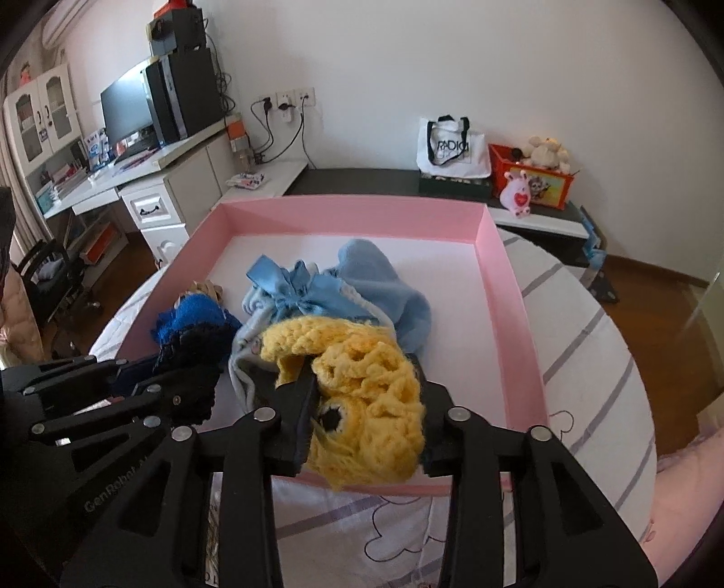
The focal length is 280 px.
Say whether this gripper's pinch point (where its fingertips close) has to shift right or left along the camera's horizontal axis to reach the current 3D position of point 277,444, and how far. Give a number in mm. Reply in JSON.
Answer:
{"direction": "left", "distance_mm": 24}

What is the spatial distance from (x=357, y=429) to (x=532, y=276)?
0.765 feet

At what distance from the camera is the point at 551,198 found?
34.80 inches

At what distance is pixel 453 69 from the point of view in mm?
773

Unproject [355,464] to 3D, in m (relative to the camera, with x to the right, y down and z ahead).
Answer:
(-0.001, 0.057, 0.080)

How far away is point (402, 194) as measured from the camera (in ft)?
3.209

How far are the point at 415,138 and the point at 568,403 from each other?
3.752 ft

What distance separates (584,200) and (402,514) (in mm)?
1554

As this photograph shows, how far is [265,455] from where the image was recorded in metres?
0.063

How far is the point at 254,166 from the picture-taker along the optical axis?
1157 millimetres

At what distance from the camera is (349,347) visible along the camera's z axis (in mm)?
98

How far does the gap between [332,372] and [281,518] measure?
114 mm

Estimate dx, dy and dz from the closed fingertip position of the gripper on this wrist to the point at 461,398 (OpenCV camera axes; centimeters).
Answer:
(6.6, 3.3, 3.6)

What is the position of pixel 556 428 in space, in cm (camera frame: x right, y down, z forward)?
(13.5, 9.3, 13.8)

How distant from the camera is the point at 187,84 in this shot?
68.7 cm

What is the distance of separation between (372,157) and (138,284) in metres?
1.650

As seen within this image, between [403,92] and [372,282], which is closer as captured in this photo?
[372,282]

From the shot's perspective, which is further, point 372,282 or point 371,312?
point 372,282

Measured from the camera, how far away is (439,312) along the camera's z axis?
21.4 cm

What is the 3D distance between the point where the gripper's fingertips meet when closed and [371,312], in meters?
0.028

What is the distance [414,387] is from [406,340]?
0.084 metres

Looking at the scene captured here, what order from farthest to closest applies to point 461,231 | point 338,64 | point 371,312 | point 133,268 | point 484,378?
point 133,268
point 338,64
point 461,231
point 484,378
point 371,312

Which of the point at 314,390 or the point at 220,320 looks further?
the point at 220,320

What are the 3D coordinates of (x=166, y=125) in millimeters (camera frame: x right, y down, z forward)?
(-750, -650, 745)

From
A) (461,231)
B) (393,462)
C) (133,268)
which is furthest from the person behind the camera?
(133,268)

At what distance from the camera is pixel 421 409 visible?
8.2 cm

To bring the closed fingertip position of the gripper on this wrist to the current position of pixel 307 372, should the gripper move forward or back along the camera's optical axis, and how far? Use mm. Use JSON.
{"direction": "back", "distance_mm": 33}
